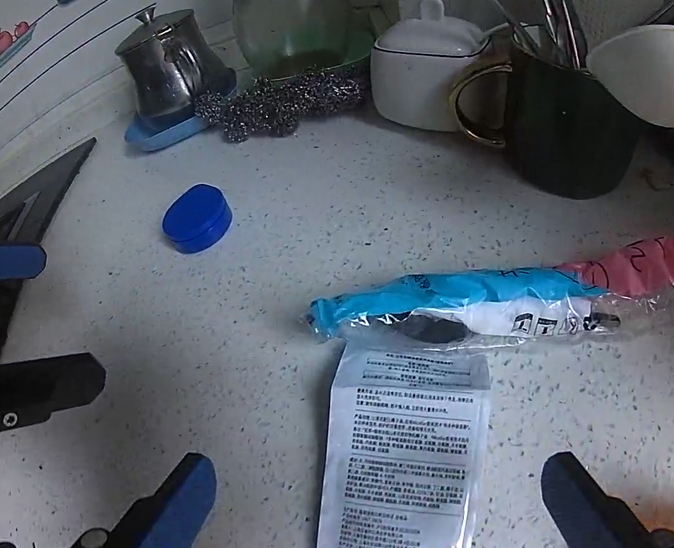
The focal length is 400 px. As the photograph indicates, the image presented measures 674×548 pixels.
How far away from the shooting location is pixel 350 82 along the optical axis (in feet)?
0.86

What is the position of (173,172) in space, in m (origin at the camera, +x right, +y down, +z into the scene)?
(-0.138, -0.090, 0.305)

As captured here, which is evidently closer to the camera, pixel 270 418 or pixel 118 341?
pixel 270 418

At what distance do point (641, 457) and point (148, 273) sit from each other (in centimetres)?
28.8

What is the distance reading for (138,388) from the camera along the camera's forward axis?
0.18m

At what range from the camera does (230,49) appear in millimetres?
388

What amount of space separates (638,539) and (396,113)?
0.27 meters

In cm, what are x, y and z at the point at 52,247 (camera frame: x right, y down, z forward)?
(-26.4, -3.7, 29.5)

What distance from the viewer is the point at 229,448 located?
0.16m

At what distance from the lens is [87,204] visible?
1.050 feet

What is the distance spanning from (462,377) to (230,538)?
118 mm

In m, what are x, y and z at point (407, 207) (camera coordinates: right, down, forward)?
(0.040, -0.038, 0.221)

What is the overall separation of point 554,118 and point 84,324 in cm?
31.1

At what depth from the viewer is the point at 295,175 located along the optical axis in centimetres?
26.0

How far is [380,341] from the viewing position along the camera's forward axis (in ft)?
0.52

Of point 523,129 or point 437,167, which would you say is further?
point 437,167

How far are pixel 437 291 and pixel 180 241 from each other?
0.16m

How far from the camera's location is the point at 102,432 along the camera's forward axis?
173 millimetres

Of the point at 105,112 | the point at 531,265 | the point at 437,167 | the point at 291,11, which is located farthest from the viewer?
the point at 105,112

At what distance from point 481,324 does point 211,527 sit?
14.3 centimetres

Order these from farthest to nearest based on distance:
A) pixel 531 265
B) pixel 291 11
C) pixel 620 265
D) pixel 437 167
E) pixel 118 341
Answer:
pixel 291 11 → pixel 437 167 → pixel 118 341 → pixel 531 265 → pixel 620 265

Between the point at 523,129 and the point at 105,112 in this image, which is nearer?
the point at 523,129

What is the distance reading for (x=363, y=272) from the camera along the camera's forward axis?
19.8cm
